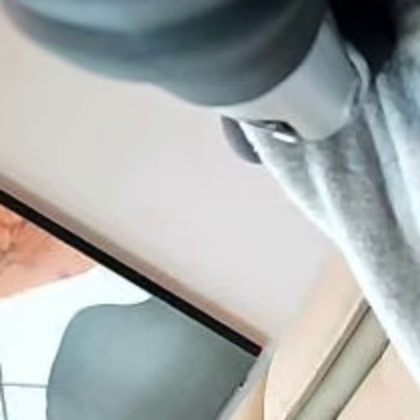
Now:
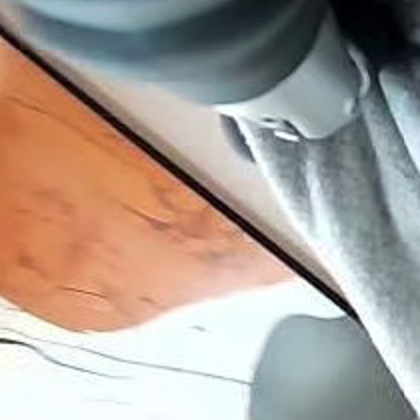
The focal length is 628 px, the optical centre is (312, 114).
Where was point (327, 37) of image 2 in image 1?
on the gripper
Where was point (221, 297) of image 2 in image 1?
[6, 296]
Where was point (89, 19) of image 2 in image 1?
on the gripper
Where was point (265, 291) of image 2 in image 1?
[60, 284]
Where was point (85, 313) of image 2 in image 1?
out of view
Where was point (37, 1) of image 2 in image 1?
on the gripper
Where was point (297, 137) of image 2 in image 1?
on the gripper
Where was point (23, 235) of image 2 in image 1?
out of view
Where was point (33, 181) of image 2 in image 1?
out of view
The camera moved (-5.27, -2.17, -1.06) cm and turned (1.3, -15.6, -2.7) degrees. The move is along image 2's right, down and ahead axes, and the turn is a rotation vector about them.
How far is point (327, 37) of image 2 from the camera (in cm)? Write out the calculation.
Match in image 1: it moves with the camera, so can't triangulate
Depth ≈ 9.4 cm
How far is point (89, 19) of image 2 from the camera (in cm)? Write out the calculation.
Match in image 1: it moves with the camera, so can't triangulate
Depth ≈ 7.0 cm
